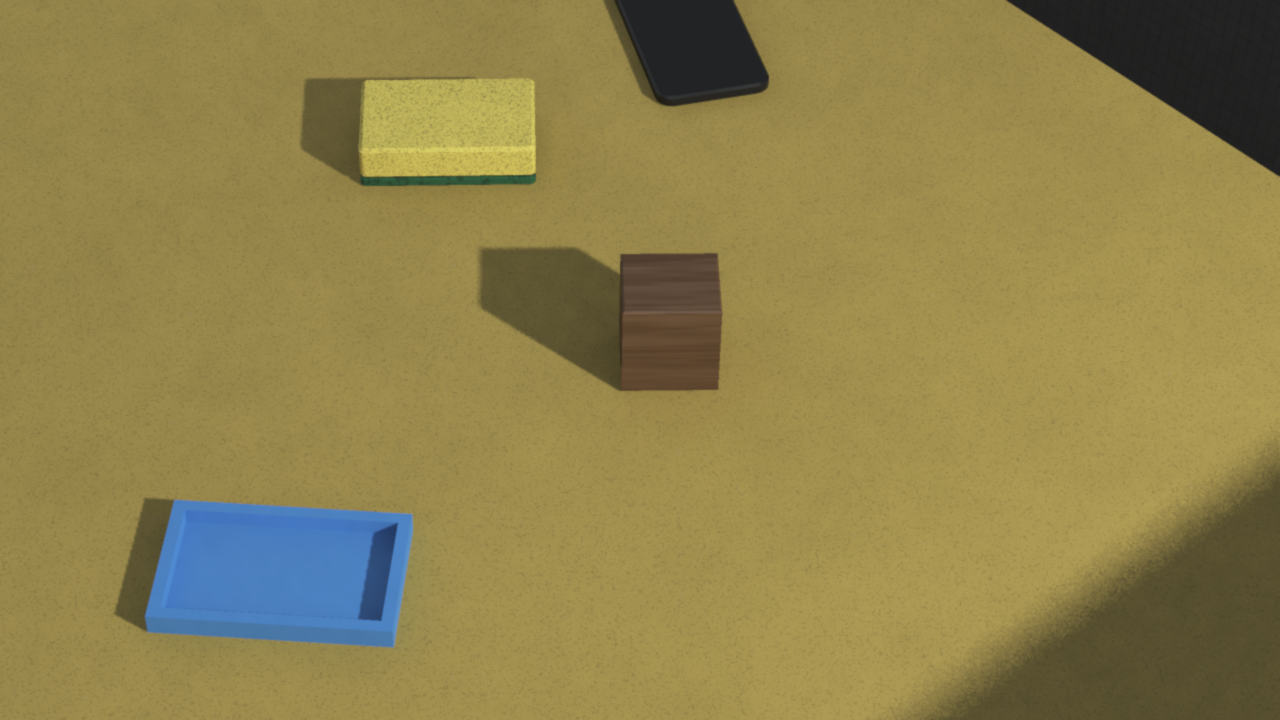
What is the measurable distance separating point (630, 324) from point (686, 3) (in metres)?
0.326

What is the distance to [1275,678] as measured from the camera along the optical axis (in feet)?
4.212

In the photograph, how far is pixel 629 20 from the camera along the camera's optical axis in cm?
162.2

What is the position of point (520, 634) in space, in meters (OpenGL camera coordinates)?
(-0.057, -0.131, -1.294)

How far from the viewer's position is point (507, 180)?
59.94 inches

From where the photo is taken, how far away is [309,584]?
4.298 feet

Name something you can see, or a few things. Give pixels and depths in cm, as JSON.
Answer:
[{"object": "block", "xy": [670, 321], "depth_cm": 137.6}]

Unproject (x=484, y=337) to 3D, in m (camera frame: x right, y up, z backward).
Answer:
(-0.083, 0.012, -1.438)

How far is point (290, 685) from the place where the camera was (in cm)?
127.0

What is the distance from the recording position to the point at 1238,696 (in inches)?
50.22

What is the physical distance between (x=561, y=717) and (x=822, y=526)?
0.576 feet

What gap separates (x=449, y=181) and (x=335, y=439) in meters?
0.203

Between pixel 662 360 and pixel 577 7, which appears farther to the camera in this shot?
pixel 577 7

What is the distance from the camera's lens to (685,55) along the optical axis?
1599 millimetres

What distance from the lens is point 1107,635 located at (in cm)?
130.1

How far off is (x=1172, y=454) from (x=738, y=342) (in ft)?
0.766

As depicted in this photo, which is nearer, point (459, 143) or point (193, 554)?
point (193, 554)

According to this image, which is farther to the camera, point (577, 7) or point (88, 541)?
point (577, 7)
